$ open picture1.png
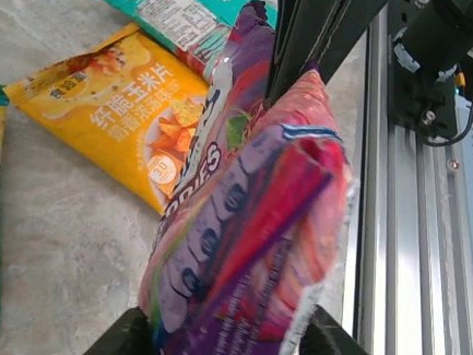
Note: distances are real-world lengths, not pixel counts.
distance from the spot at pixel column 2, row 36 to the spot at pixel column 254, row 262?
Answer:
Roughly 35.8 cm
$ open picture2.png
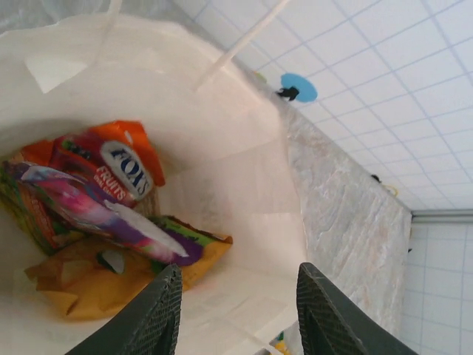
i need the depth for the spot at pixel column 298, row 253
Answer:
Roughly 21.8 cm
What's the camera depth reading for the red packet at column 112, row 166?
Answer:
Roughly 29.3 cm
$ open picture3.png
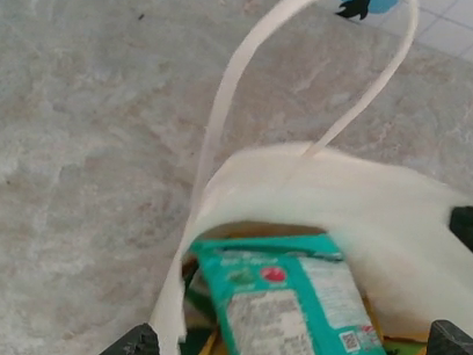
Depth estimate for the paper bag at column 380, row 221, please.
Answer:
Roughly 27.5 cm
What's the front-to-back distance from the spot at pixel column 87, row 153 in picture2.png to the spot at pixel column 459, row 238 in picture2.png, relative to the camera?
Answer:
Roughly 53.7 cm
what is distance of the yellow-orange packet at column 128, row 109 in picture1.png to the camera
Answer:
Roughly 31.4 cm
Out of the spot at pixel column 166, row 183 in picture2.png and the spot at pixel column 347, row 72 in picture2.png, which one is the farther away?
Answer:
The spot at pixel column 347, row 72 in picture2.png
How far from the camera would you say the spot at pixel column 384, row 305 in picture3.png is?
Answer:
Roughly 30.5 cm
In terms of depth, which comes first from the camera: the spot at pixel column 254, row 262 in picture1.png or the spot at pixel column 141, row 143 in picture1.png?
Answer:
The spot at pixel column 254, row 262 in picture1.png
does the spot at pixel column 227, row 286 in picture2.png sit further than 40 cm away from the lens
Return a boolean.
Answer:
False
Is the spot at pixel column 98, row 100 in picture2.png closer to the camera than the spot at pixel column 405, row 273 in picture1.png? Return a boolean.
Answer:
True
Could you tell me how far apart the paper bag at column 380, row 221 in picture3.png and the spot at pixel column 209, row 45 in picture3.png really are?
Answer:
Roughly 32.1 cm
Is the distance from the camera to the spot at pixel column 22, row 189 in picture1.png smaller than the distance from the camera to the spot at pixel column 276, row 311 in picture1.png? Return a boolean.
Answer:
False
